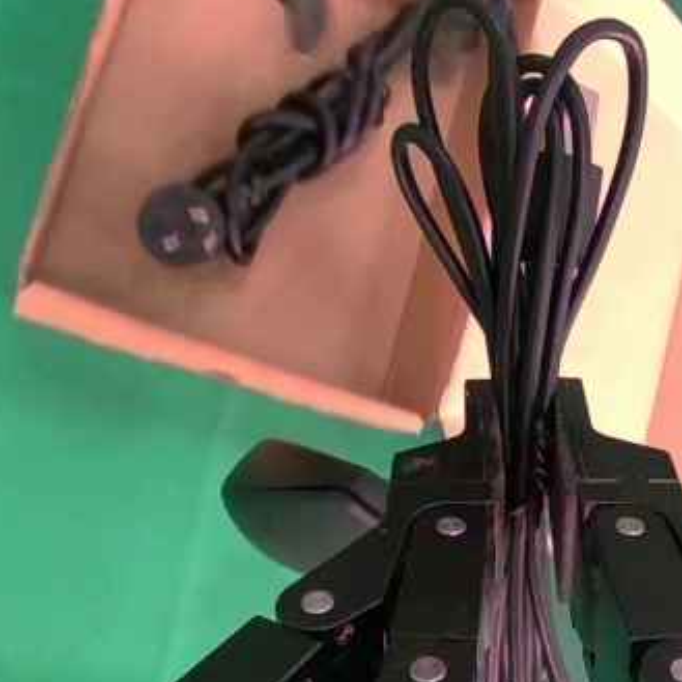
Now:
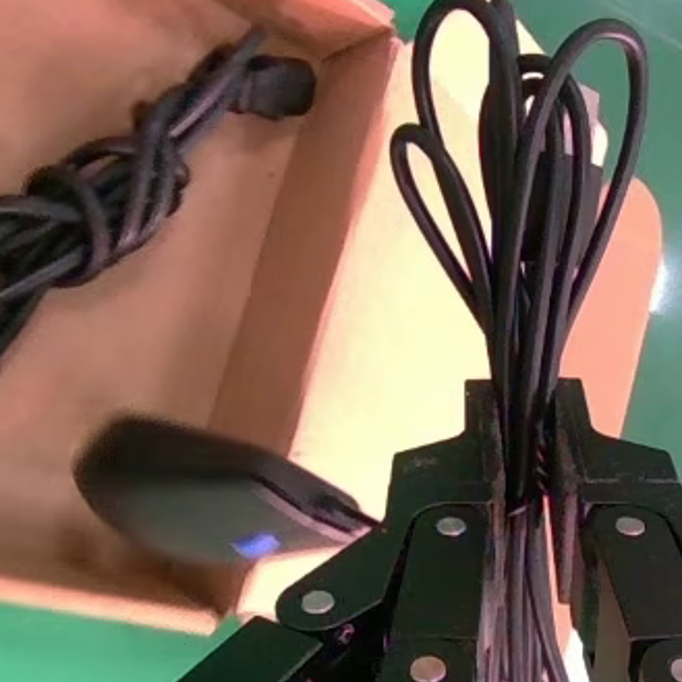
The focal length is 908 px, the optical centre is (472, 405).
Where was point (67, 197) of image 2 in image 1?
[307, 111]
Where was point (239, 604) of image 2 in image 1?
[433, 416]
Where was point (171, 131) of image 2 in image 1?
[377, 62]
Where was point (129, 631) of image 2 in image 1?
[348, 453]
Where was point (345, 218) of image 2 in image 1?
hidden
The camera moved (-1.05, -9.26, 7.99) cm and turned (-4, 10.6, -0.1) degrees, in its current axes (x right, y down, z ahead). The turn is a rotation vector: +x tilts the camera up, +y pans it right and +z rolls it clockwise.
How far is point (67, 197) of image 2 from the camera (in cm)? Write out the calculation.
Same point in image 1: (307, 111)
Lens distortion: small
With the camera's turn undone = (307, 111) rotated by (4, -10.6, 0.1) degrees = (119, 20)
Disparity in y = 20 - 197 = -177 px
Pixels from centre = 20 - 405 = -385 px
Depth = (focal length * move down - pixels from centre * move ahead) / disparity = (908 * (-9.26) - (-385) * 7.99) / (-177) = (-8408.08 - (-3076.15)) / (-177) = -5331.93 / (-177) = 30.1 cm
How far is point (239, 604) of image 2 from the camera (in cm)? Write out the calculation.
Same point in image 1: (433, 416)
Lens distortion: small
With the camera's turn undone = (433, 416) rotated by (4, -10.6, 0.1) degrees = (261, 352)
Disparity in y = 352 - 604 = -252 px
Pixels from centre = 352 - 405 = -53 px
Depth = (focal length * move down - pixels from centre * move ahead) / disparity = (908 * (-9.26) - (-53) * 7.99) / (-252) = (-8408.08 - (-423.47)) / (-252) = -7984.61 / (-252) = 31.7 cm
